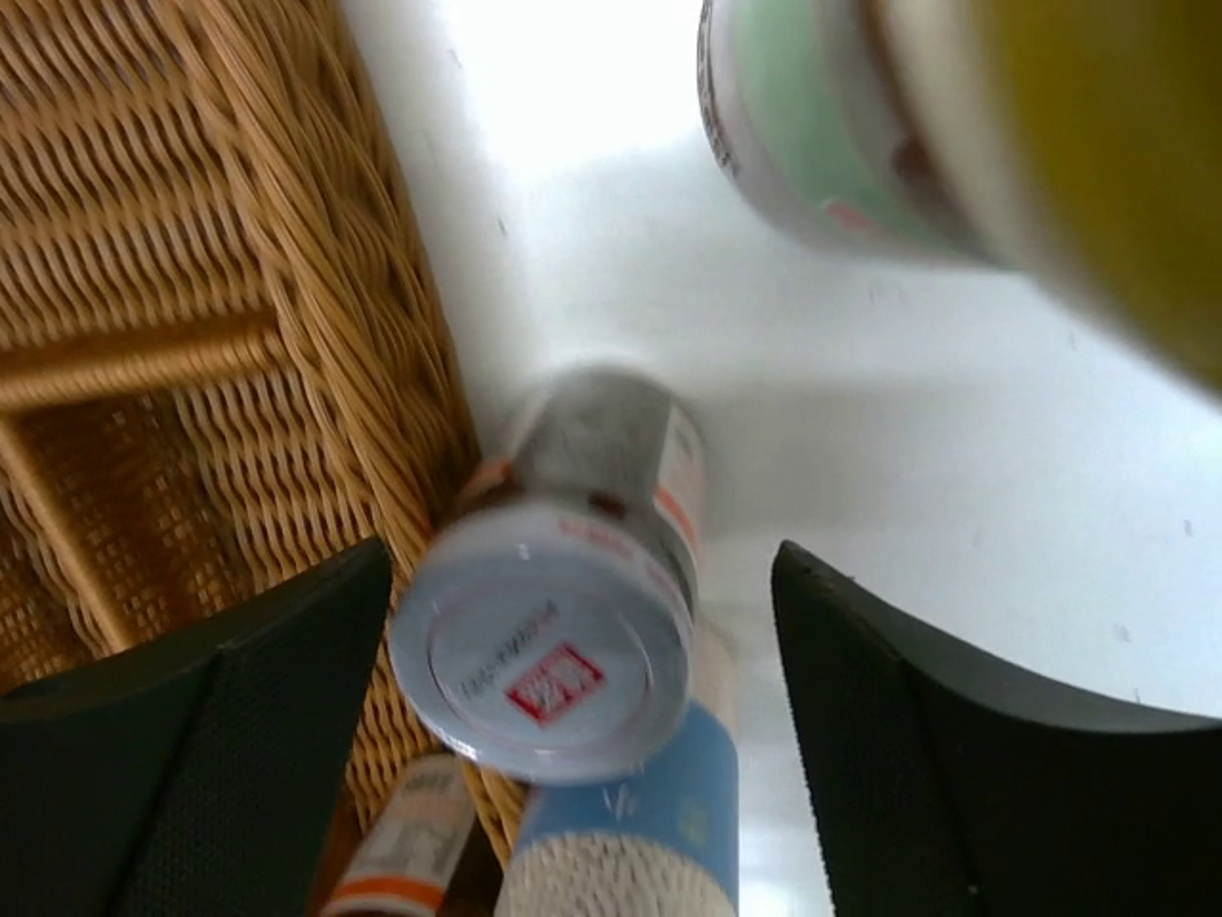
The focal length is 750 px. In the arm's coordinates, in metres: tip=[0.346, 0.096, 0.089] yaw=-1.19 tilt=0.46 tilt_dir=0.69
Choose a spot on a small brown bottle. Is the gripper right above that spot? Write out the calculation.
Small brown bottle: at (422, 864)
Going straight down, the gripper lands at: (579, 552)
Gap right in the image ≈ -0.056 m
Gap up in the image ≈ -0.134 m
Image right, in the arm's axes = (cos(yaw), sin(yaw)) = (cos(-1.19), sin(-1.19)) = (0.372, -0.928)
Image up, in the arm's axes = (-sin(yaw), cos(yaw)) = (0.928, 0.372)
Move = gap right * image right + gap up * image up = -0.056 * (0.372, -0.928) + (-0.134) * (0.928, 0.372) = (-0.145, 0.002) m
Target = tip + move = (0.346, 0.096) + (-0.145, 0.002) = (0.201, 0.098) m
Distance to move = sqrt((-0.145)^2 + 0.002^2) = 0.145 m
Lined up (within 0.02 m)? 0.145 >= 0.02, so no
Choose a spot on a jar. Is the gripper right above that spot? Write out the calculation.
Jar: at (541, 631)
Going straight down, the gripper lands at: (579, 552)
Gap right in the image ≈ -0.005 m
Gap up in the image ≈ -0.010 m
Image right, in the arm's axes = (cos(yaw), sin(yaw)) = (cos(-1.19), sin(-1.19)) = (0.372, -0.928)
Image up, in the arm's axes = (-sin(yaw), cos(yaw)) = (0.928, 0.372)
Move = gap right * image right + gap up * image up = -0.005 * (0.372, -0.928) + (-0.010) * (0.928, 0.372) = (-0.011, 0.001) m
Target = tip + move = (0.346, 0.096) + (-0.011, 0.001) = (0.335, 0.097) m
Distance to move = sqrt((-0.011)^2 + 0.001^2) = 0.011 m
Lined up (within 0.02 m)? 0.011 < 0.02, so yes
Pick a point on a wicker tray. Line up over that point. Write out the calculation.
Wicker tray: at (197, 218)
Going straight down, the gripper lands at: (579, 552)
Gap right in the image ≈ -0.121 m
Gap up in the image ≈ 0.053 m
Image right, in the arm's axes = (cos(yaw), sin(yaw)) = (cos(-1.19), sin(-1.19)) = (0.372, -0.928)
Image up, in the arm's axes = (-sin(yaw), cos(yaw)) = (0.928, 0.372)
Move = gap right * image right + gap up * image up = -0.121 * (0.372, -0.928) + 0.053 * (0.928, 0.372) = (0.004, 0.132) m
Target = tip + move = (0.346, 0.096) + (0.004, 0.132) = (0.350, 0.228) m
Distance to move = sqrt(0.004^2 + 0.132^2) = 0.132 m
Already lined up (within 0.02 m)? 0.132 >= 0.02, so no
